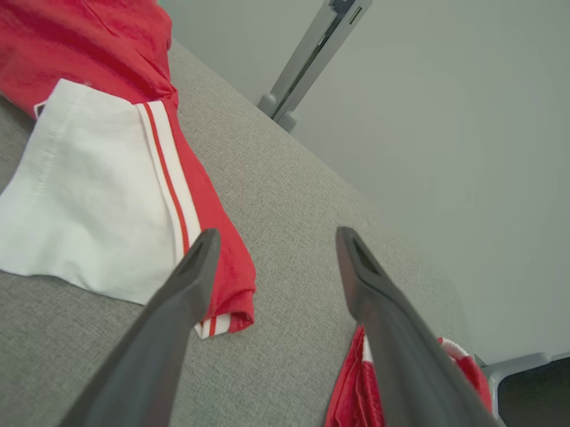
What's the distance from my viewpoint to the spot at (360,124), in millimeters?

716

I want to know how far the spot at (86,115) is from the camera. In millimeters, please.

174

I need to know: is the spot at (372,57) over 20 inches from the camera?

yes

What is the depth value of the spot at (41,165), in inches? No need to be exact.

6

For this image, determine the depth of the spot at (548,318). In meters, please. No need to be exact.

0.80

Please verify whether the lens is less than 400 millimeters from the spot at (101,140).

yes

